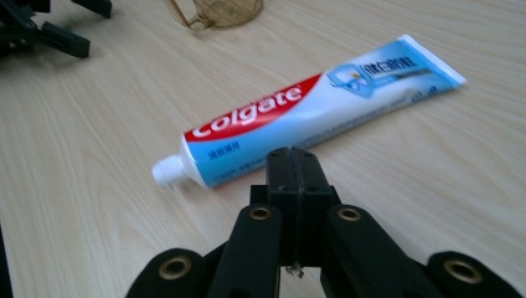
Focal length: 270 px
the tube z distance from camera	16.4 centimeters
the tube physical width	4.0 centimeters
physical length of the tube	20.5 centimeters
